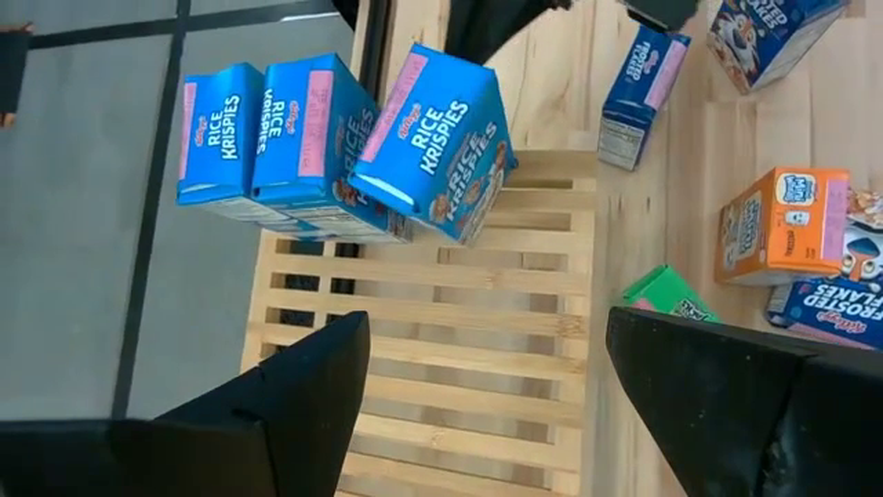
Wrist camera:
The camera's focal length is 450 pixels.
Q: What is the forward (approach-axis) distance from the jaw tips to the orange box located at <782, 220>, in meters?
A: 0.205 m ahead.
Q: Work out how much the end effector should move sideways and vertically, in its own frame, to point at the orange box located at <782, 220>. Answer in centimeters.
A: To line the gripper up with the orange box located at <782, 220> in its own frame, it should move 22.6 cm right and 2.9 cm down.
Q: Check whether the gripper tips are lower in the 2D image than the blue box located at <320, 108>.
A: Yes.
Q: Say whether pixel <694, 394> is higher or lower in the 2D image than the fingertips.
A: In the 2D image, pixel <694, 394> appears lower than the fingertips.
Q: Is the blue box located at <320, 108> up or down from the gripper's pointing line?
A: To aim directly at the blue box located at <320, 108>, the end effector must shift, in its own frame, up.
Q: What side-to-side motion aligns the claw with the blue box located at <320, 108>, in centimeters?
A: 7.0 cm left, roughly.
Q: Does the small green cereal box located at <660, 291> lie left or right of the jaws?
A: I'm going with right.
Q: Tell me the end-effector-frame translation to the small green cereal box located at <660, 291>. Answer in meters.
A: Shift 0.145 m right, 0.082 m down and 0.199 m forward.
